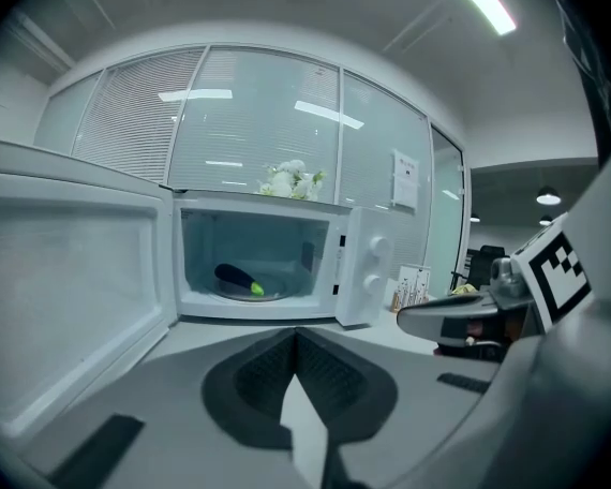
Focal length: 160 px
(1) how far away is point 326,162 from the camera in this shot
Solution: Around 1019 mm.
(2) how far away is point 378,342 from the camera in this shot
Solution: Around 279 mm.
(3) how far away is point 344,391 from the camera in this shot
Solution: Around 60 mm.
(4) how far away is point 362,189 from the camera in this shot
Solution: Around 1131 mm.
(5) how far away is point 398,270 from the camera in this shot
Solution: Around 1348 mm.
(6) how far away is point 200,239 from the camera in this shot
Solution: Around 392 mm.
